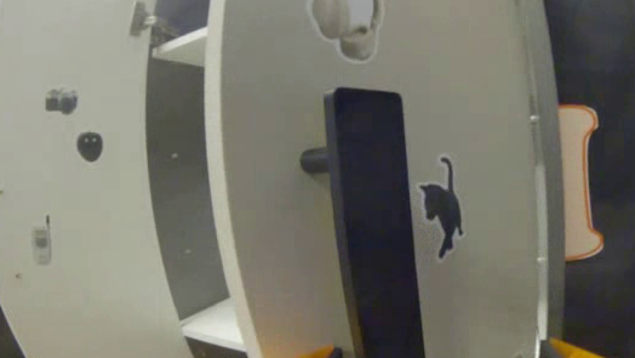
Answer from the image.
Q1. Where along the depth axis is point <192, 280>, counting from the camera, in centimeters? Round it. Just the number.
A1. 60

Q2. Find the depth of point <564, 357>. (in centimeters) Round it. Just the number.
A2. 10

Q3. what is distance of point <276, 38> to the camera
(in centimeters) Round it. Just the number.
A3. 13

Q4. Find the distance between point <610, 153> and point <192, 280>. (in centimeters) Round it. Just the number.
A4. 77

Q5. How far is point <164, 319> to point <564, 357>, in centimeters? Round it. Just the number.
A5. 56

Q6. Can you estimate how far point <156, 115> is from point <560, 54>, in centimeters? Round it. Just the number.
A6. 69

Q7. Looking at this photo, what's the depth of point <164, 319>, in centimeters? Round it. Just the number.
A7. 52

